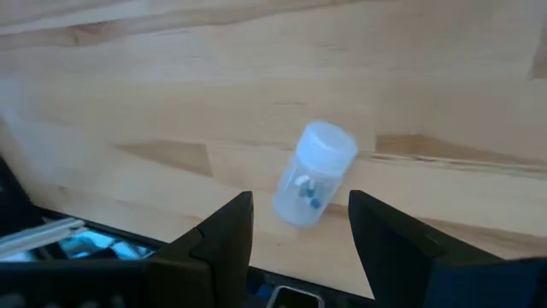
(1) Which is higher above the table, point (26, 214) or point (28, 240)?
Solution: point (28, 240)
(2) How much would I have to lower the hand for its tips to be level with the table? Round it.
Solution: approx. 0.07 m
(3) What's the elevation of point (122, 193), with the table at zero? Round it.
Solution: approx. 0.00 m
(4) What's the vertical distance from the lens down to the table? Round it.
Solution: approx. 0.15 m
